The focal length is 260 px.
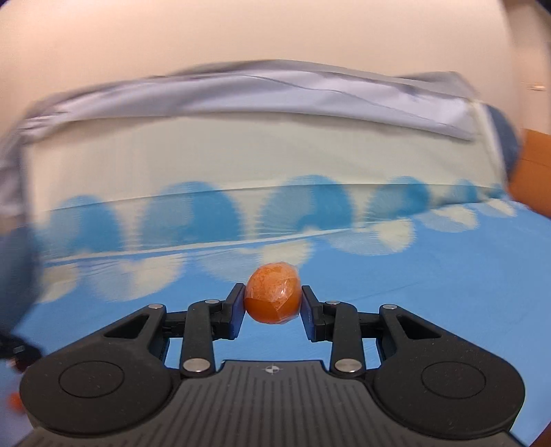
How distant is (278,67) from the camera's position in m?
0.60

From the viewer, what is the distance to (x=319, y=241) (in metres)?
0.63

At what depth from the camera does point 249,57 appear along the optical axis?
626 mm

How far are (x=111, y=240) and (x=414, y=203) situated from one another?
873 millimetres

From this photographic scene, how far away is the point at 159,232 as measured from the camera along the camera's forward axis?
23.20 inches

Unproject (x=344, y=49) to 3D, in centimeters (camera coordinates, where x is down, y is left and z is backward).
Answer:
(-59.7, -23.3, -66.9)

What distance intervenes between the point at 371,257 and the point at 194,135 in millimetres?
498

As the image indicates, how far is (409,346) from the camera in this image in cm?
6.1

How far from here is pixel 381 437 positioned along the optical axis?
0.03m

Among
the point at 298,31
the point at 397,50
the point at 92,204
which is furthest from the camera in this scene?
the point at 397,50

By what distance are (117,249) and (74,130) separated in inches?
13.45

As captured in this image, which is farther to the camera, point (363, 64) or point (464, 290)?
point (363, 64)

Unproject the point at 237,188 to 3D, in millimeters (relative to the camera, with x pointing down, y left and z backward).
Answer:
(-103, 86, -612)

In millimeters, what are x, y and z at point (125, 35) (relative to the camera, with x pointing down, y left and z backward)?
(-597, 451, -514)

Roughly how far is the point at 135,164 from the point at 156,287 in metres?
0.30

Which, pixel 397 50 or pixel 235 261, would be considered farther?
pixel 397 50

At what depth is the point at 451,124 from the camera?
0.68 m

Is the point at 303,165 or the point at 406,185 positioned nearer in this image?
the point at 303,165

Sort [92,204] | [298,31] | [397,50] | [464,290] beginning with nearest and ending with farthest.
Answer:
[464,290] → [92,204] → [298,31] → [397,50]

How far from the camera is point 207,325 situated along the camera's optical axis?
78mm

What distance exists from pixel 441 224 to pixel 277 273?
0.72 metres

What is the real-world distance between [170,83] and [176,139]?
0.492 feet

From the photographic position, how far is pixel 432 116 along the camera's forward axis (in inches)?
26.12
